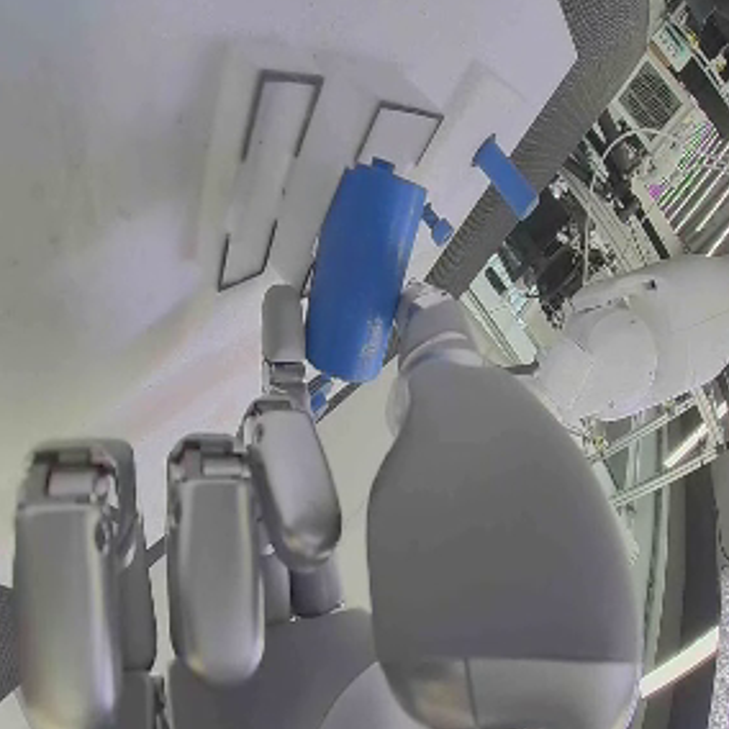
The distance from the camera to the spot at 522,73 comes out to 6.6 inches.
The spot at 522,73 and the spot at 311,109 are 6.4 inches apart.
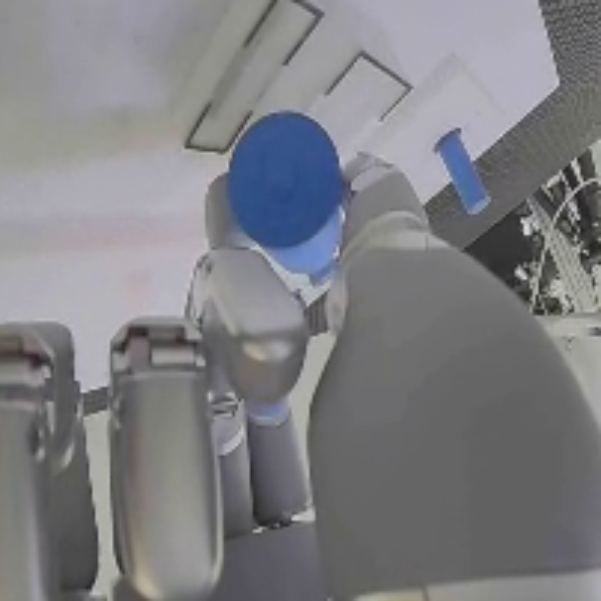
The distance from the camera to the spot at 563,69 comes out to 9.6 inches.
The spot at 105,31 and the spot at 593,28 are 11.8 inches apart.
